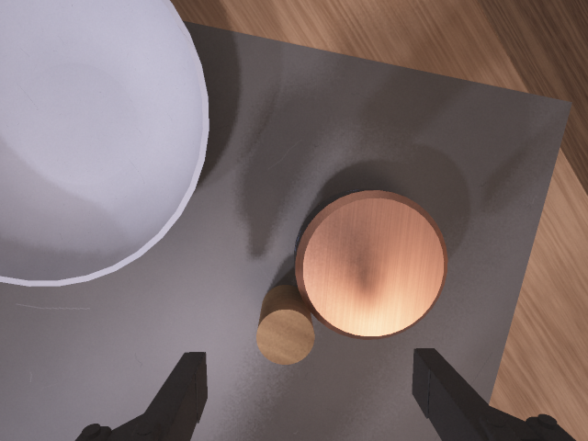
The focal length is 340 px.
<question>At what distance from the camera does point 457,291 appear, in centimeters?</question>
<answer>22.5 cm</answer>
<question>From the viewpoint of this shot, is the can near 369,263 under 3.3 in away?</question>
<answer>no</answer>
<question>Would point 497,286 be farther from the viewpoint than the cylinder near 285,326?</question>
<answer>yes</answer>
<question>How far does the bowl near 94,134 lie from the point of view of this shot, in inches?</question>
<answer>8.0 in</answer>
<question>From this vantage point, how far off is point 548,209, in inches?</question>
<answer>8.7 in</answer>
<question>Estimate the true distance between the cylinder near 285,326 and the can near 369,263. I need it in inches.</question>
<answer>2.2 in</answer>
